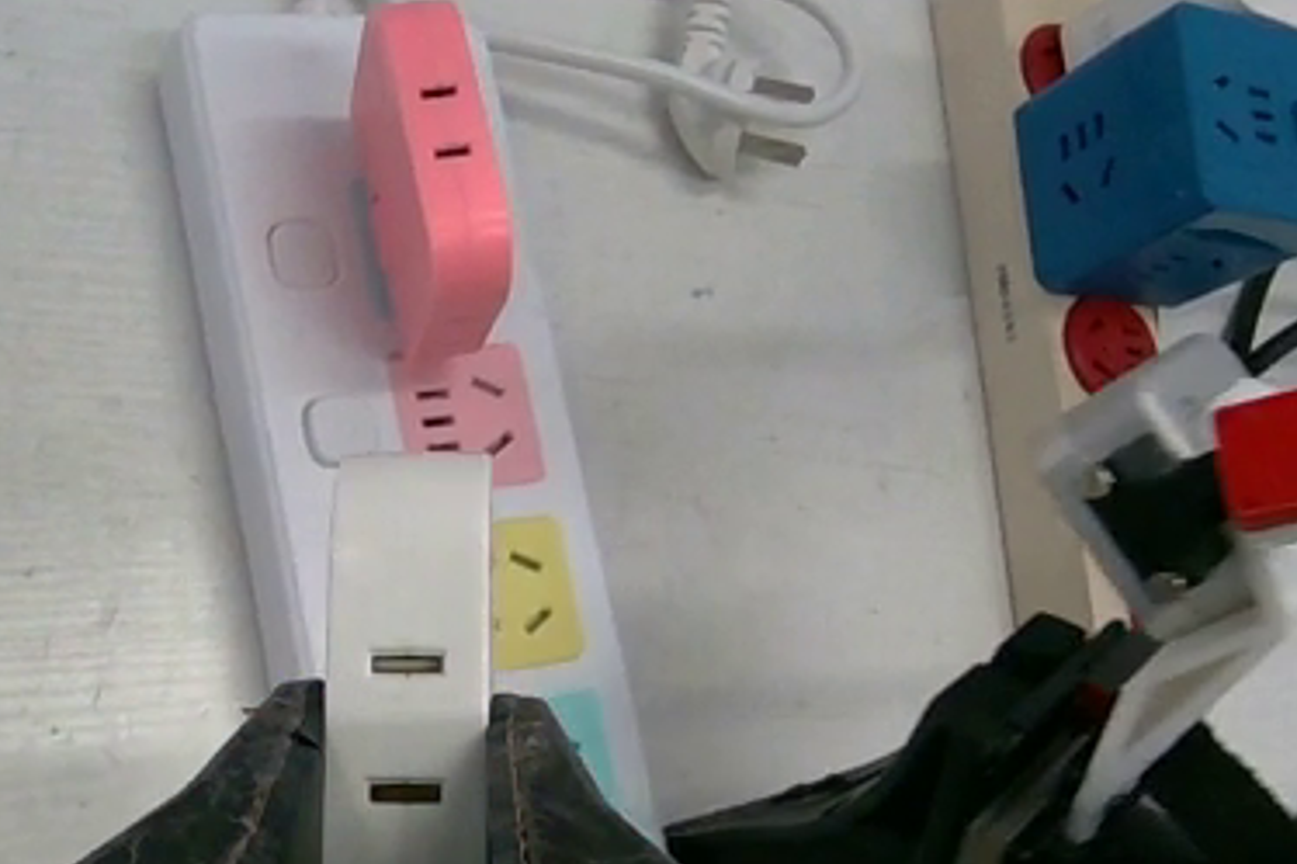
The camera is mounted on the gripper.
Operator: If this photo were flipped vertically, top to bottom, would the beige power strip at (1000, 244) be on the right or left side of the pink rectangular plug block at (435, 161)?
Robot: right
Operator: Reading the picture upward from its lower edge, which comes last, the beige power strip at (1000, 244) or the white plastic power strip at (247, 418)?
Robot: the beige power strip
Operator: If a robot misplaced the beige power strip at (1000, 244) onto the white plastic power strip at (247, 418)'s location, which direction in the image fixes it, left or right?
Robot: right
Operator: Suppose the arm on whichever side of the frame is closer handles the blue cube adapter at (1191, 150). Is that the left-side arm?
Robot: no
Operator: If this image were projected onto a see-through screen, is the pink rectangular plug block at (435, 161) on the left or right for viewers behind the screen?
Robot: right
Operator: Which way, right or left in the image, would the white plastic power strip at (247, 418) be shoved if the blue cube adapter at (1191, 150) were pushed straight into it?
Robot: left
